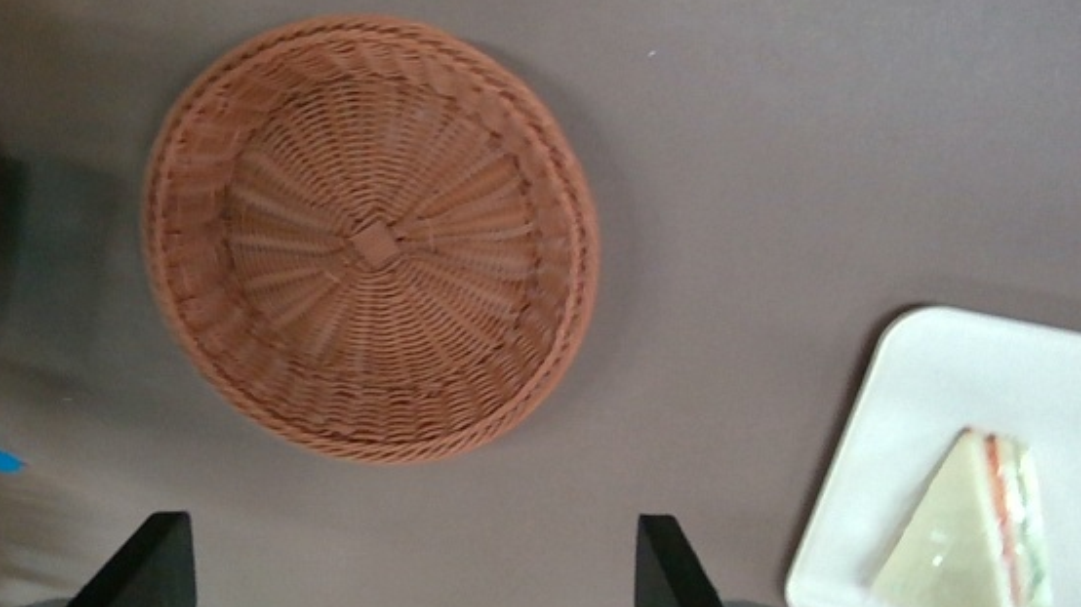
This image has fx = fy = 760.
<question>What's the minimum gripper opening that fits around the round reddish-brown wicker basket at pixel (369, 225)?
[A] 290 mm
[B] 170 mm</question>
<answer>[A]</answer>
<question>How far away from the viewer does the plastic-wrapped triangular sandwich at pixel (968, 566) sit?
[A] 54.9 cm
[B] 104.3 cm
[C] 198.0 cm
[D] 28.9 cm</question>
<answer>[A]</answer>
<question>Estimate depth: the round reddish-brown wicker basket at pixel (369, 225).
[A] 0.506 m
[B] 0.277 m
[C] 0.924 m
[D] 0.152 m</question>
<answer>[A]</answer>
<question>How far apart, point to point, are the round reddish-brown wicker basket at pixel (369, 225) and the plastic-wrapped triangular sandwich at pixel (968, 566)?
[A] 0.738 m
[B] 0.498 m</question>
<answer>[B]</answer>
